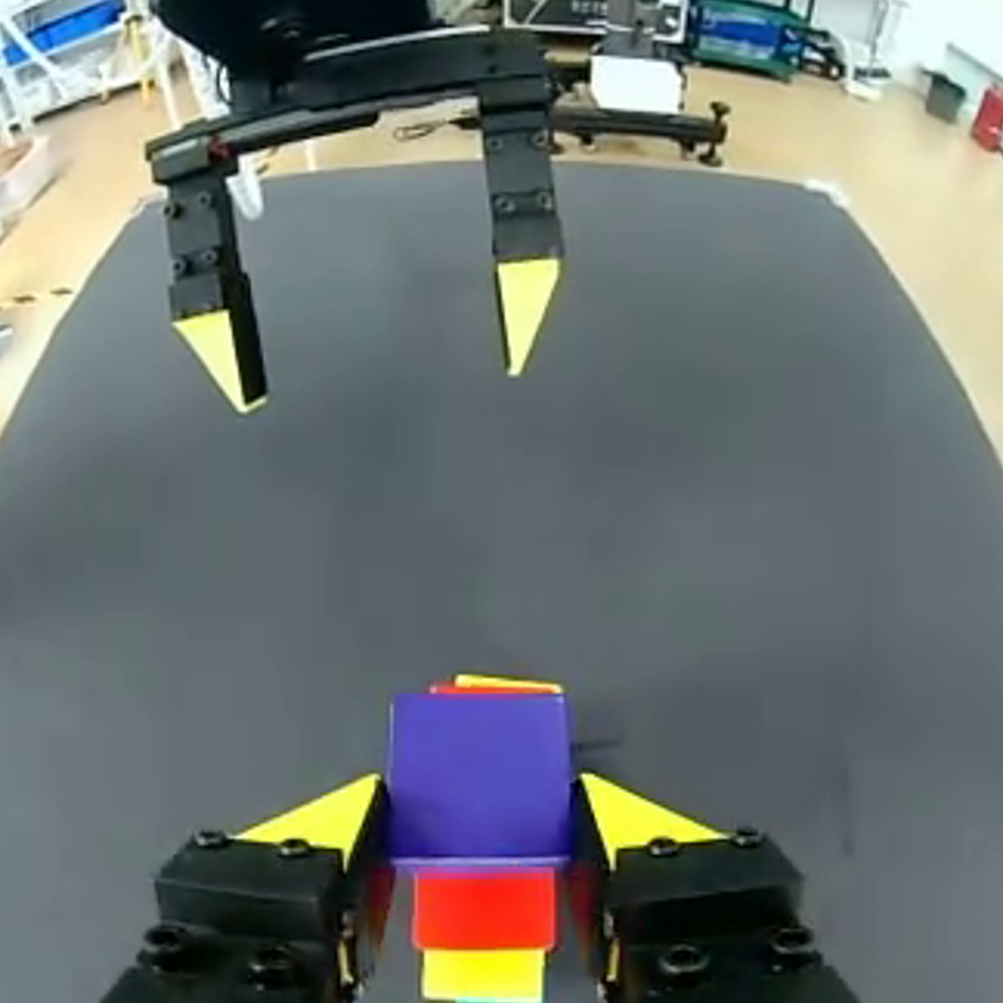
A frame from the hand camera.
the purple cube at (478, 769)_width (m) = 0.030
